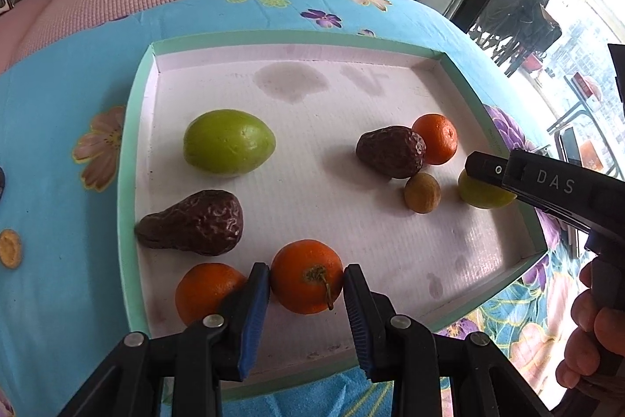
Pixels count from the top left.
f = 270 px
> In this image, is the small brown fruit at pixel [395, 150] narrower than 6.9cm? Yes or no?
yes
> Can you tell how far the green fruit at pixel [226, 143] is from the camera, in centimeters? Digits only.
13.2
